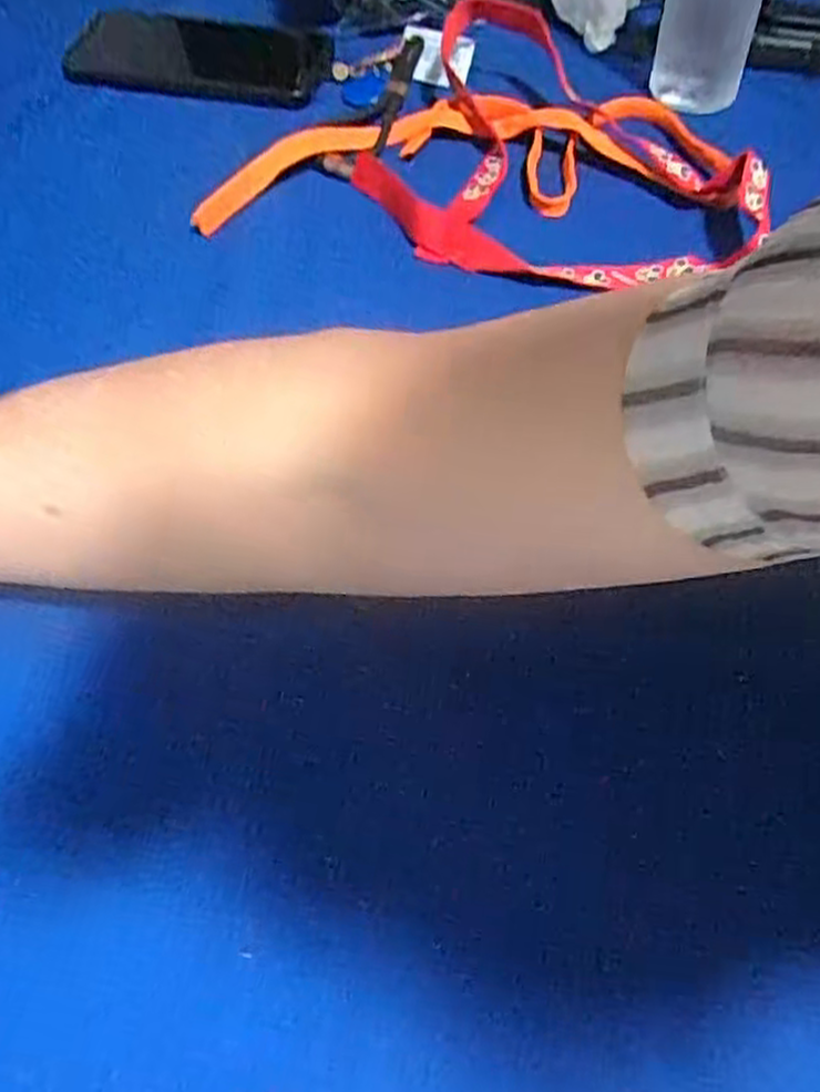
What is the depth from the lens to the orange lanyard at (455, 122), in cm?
49.7
